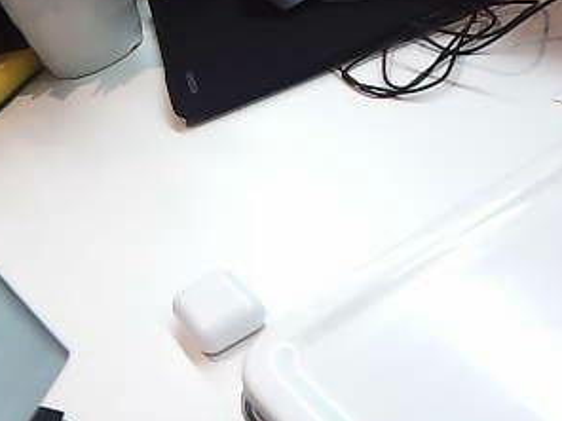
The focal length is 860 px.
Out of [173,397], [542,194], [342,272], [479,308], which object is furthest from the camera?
[342,272]

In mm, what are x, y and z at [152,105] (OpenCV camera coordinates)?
(-121, -100, 810)

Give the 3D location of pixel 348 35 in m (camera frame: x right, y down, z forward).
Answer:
(0.055, -0.147, 0.742)

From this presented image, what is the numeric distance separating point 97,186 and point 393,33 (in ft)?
0.911

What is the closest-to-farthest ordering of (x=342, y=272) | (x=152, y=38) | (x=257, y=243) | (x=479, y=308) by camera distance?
(x=479, y=308) < (x=342, y=272) < (x=257, y=243) < (x=152, y=38)

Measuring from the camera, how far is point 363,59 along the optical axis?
73.7cm

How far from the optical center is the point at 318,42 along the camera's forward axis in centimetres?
74.7

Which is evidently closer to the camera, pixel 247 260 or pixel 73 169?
pixel 247 260

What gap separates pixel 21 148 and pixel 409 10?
384mm

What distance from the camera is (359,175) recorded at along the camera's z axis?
592 mm

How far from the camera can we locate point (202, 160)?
682 millimetres

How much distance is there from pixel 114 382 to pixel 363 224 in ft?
0.588

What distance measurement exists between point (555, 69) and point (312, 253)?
0.229m

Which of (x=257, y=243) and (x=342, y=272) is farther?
(x=257, y=243)

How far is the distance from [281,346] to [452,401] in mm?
47

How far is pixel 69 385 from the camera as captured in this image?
19.50 inches

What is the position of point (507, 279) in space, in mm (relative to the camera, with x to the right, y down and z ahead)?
(54, 17, 217)

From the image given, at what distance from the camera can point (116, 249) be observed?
0.608 meters

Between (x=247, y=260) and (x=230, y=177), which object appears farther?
(x=230, y=177)

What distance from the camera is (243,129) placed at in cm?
70.4

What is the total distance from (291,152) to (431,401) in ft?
1.519

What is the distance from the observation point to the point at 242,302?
48.2cm

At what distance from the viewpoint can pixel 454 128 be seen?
1.981ft
